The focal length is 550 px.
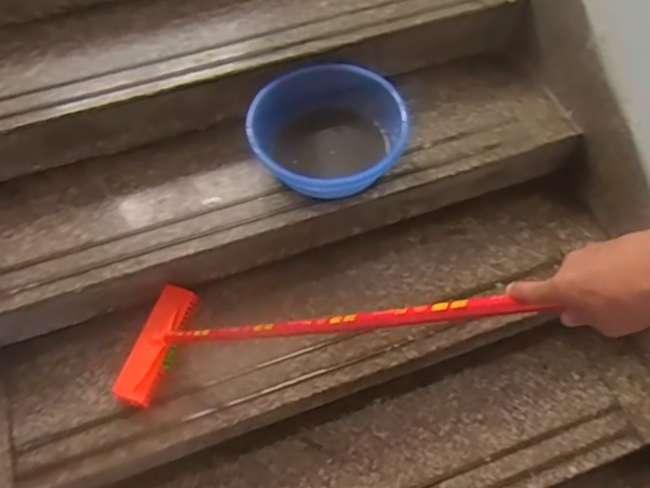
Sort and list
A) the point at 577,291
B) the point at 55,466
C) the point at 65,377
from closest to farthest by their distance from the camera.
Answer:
1. the point at 577,291
2. the point at 55,466
3. the point at 65,377

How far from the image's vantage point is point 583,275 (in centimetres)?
47.1

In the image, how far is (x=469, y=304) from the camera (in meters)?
0.608

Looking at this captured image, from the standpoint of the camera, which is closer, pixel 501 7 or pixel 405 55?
pixel 501 7

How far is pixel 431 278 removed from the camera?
116.7 cm

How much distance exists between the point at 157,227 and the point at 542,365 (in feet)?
2.850

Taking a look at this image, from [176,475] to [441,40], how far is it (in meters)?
1.075

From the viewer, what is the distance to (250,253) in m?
1.100

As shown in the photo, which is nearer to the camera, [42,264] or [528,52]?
[42,264]

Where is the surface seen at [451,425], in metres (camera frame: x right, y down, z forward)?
(0.264, 0.377, 1.147)

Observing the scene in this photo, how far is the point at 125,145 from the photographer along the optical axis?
1139 mm

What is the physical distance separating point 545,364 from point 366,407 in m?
0.408

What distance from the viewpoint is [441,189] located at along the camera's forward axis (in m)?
1.187

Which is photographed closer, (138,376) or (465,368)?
(138,376)

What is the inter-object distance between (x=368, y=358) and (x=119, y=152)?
0.661 m

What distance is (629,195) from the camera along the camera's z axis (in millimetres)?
1132

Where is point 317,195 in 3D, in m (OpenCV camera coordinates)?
(-0.015, -0.093, 1.067)

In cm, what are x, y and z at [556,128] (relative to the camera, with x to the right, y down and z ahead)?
(49.1, -24.5, 116.8)

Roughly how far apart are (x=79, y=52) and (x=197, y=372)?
2.230ft

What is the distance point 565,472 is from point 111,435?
34.70 inches

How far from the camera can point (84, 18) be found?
115.9 centimetres

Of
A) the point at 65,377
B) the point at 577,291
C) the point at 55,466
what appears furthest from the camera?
the point at 65,377

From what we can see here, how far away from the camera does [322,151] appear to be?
118.8 centimetres
